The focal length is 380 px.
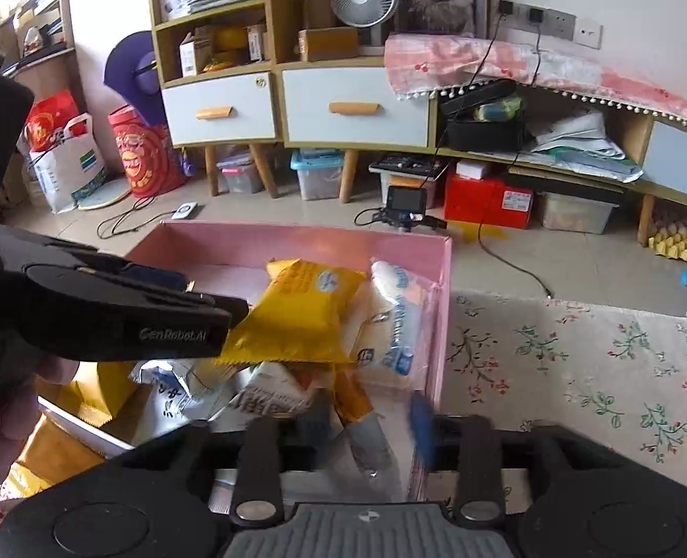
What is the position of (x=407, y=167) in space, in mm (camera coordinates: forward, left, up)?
(939, -160, 285)

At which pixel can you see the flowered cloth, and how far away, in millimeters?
(574, 354), 226 millimeters

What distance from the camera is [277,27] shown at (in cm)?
79.8

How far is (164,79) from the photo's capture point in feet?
3.061

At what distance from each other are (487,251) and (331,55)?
1.995 ft

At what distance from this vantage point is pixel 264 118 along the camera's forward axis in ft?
3.069

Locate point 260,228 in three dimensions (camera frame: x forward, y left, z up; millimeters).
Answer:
(296, 66, 40)

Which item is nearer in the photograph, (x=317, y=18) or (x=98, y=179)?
(x=317, y=18)

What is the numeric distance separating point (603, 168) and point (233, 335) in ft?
2.973

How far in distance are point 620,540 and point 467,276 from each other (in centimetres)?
80.9

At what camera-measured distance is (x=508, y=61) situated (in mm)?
709

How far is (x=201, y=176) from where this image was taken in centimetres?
131.9

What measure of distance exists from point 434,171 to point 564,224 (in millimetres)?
384

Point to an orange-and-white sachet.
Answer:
[363,421]

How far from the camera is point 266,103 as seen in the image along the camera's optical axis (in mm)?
908

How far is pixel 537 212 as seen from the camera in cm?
93.3

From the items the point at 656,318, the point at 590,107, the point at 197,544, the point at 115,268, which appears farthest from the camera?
the point at 590,107

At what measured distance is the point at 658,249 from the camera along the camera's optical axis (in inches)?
32.12

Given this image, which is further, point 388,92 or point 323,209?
point 323,209
